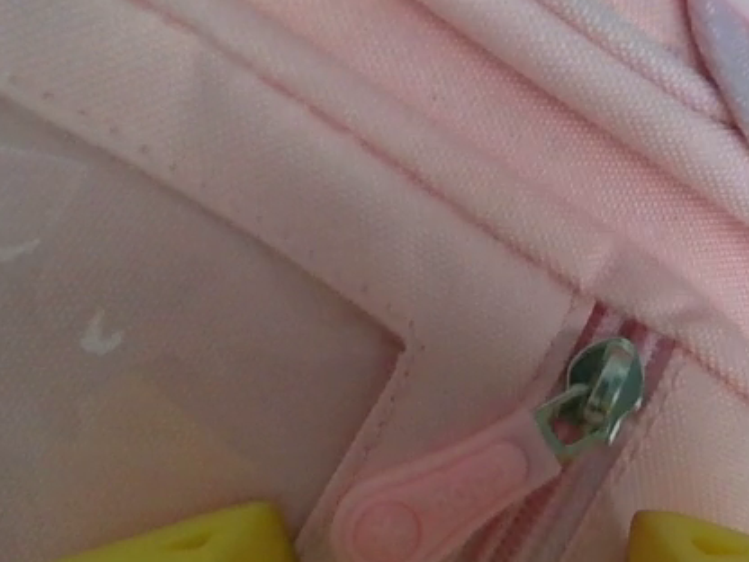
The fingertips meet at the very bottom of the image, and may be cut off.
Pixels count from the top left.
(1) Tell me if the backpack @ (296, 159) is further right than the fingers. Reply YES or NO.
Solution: NO.
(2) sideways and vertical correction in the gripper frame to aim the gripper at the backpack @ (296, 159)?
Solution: Left by 0.019 m and up by 0.047 m.
